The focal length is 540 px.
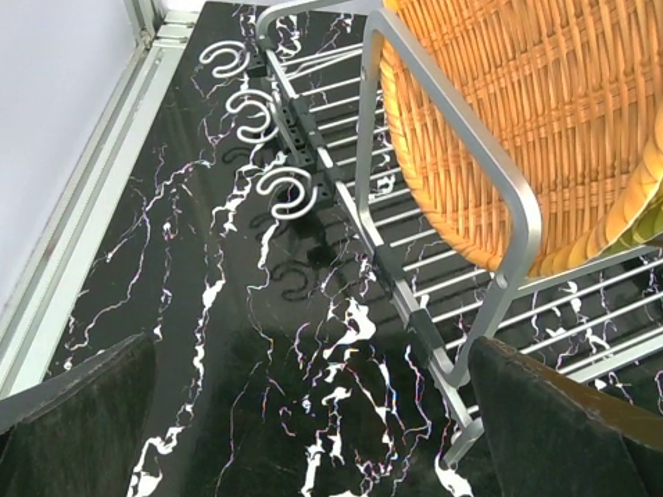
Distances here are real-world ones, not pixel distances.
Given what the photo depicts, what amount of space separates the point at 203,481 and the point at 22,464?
32.1 centimetres

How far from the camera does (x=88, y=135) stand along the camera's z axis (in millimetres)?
596

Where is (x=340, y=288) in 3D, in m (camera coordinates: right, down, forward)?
(0.007, 0.034, 0.456)

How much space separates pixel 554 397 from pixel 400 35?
20.1 cm

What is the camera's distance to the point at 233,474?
14.60 inches

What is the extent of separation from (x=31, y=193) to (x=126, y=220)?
10.5cm

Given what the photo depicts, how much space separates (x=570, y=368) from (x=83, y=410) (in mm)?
397

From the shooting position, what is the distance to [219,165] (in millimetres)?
531

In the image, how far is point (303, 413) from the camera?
39.7 cm

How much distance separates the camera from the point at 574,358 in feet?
1.39

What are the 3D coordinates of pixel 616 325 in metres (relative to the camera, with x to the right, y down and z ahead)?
(0.233, 0.063, 0.440)

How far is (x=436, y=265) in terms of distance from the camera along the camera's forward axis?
468 millimetres

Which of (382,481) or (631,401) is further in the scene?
(631,401)

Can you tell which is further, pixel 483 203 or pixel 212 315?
pixel 212 315

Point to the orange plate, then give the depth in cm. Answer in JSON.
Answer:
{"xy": [530, 83], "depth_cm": 21.8}

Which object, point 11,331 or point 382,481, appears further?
point 11,331

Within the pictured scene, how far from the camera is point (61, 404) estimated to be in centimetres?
9.2

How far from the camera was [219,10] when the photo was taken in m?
0.67
